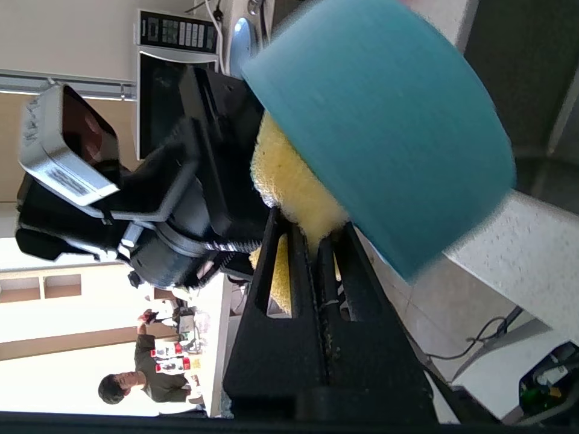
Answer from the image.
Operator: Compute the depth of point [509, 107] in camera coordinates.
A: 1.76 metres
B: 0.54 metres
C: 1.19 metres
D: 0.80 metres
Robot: B
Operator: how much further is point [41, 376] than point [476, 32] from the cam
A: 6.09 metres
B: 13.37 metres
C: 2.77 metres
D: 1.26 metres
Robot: C
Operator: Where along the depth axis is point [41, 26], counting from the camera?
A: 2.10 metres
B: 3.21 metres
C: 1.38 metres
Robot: C
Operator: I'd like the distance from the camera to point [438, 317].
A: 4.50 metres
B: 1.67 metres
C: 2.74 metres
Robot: B
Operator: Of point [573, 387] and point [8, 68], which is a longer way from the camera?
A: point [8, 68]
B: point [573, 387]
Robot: A
